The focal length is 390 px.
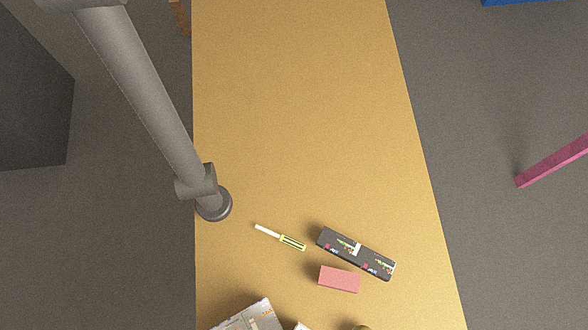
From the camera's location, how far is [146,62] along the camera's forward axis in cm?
48.3

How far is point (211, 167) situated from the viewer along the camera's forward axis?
2.543 ft

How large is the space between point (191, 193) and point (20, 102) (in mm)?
1331

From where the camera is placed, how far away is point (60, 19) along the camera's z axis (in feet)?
7.394

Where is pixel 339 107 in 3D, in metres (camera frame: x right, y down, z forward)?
(0.126, -0.159, 1.056)

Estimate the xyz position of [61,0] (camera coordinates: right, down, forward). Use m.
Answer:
(-0.221, -0.157, 0.367)

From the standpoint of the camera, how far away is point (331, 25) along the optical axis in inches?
45.49

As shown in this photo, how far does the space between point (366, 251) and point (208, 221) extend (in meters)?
0.383

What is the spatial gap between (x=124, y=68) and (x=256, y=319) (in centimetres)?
57.2

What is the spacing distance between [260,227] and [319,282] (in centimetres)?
19.0

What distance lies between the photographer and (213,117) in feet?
3.441

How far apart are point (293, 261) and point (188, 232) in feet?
3.343

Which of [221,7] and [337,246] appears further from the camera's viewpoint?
[221,7]

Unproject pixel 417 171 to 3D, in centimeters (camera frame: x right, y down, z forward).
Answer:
(31.6, 1.6, 98.7)

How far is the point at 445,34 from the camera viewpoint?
2185 mm

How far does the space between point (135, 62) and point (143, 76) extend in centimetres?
2.4

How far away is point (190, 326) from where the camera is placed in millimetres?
1659

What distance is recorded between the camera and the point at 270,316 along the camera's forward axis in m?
0.811

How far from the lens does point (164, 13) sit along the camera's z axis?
2.262 m
